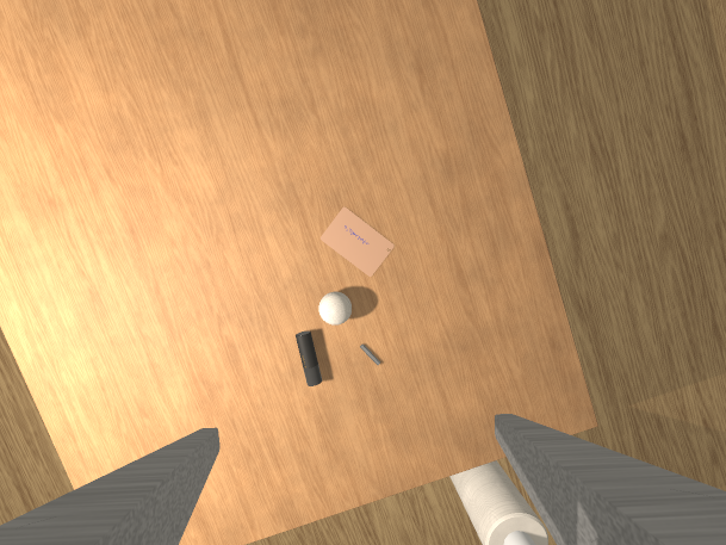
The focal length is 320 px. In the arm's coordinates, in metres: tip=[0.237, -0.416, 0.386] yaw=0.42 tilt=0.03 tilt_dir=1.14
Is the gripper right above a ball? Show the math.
Ball: pixel (335, 308)
Where the gripper would land: (343, 298)
Gap right in the image ≈ -0.011 m
Gap up in the image ≈ -0.009 m
Image right, in the arm's axes = (cos(yaw), sin(yaw)) = (cos(0.42), sin(0.42)) = (0.913, 0.408)
Image up, in the arm's axes = (-sin(yaw), cos(yaw)) = (-0.408, 0.913)
Move = gap right × image right + gap up × image up = -0.011 × (0.913, 0.408) + (-0.009) × (-0.408, 0.913) = (-0.006, -0.013) m
New position = tip + move = (0.237, -0.416) + (-0.006, -0.013) = (0.231, -0.429) m
Length of the move = √((-0.006)² + (-0.013)²) = 0.014 m
Lined up (within 0.02 m)? 0.014 < 0.02, so yes
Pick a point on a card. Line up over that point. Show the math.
Card: pixel (357, 241)
Where the gripper would land: (343, 298)
Gap right in the image ≈ 0.023 m
Gap up in the image ≈ 0.071 m
Image right, in the arm's axes = (cos(yaw), sin(yaw)) = (cos(0.42), sin(0.42)) = (0.913, 0.408)
Image up, in the arm's axes = (-sin(yaw), cos(yaw)) = (-0.408, 0.913)
Move = gap right × image right + gap up × image up = 0.023 × (0.913, 0.408) + 0.071 × (-0.408, 0.913) = (-0.008, 0.074) m
New position = tip + move = (0.237, -0.416) + (-0.008, 0.074) = (0.229, -0.342) m
Length of the move = √((-0.008)² + 0.074²) = 0.074 m
Lined up to begin with (within 0.02 m)? 0.074 ≥ 0.02, so no
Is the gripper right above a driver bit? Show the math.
Driver bit: pixel (370, 353)
Where the gripper would land: (343, 298)
Gap right in the image ≈ 0.032 m
Gap up in the image ≈ -0.082 m
Image right, in the arm's axes = (cos(yaw), sin(yaw)) = (cos(0.42), sin(0.42)) = (0.913, 0.408)
Image up, in the arm's axes = (-sin(yaw), cos(yaw)) = (-0.408, 0.913)
Move = gap right × image right + gap up × image up = 0.032 × (0.913, 0.408) + (-0.082) × (-0.408, 0.913) = (0.063, -0.062) m
New position = tip + move = (0.237, -0.416) + (0.063, -0.062) = (0.300, -0.478) m
Length of the move = √(0.063² + (-0.062)²) = 0.088 m
Lined up (within 0.02 m)? 0.088 ≥ 0.02, so no
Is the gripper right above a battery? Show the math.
Battery: pixel (309, 358)
Where the gripper would land: (343, 298)
Gap right in the image ≈ -0.049 m
Gap up in the image ≈ -0.078 m
Image right, in the arm's axes = (cos(yaw), sin(yaw)) = (cos(0.42), sin(0.42)) = (0.913, 0.408)
Image up, in the arm's axes = (-sin(yaw), cos(yaw)) = (-0.408, 0.913)
Move = gap right × image right + gap up × image up = -0.049 × (0.913, 0.408) + (-0.078) × (-0.408, 0.913) = (-0.013, -0.091) m
New position = tip + move = (0.237, -0.416) + (-0.013, -0.091) = (0.224, -0.507) m
Length of the move = √((-0.013)² + (-0.091)²) = 0.092 m
Lined up (within 0.02 m)? 0.092 ≥ 0.02, so no
